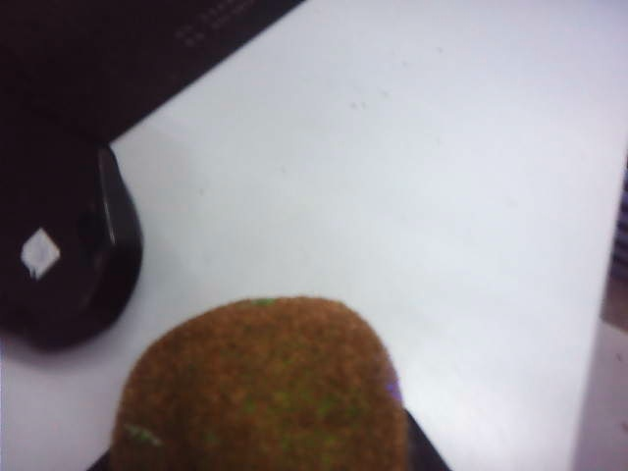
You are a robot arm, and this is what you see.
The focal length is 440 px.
- Determine whether the mouse at (71, 262) is positioned farther from the camera than the kiwi at (260, 387).
- Yep.
- closest to cam between point (423, 347) and point (606, 232)?
- Point (423, 347).
- Distance from camera: which is greater, point (183, 160) or point (432, 39)?
- Point (432, 39).
- Work out how far point (526, 447) is from the camera's viewpoint.
- 153 mm.
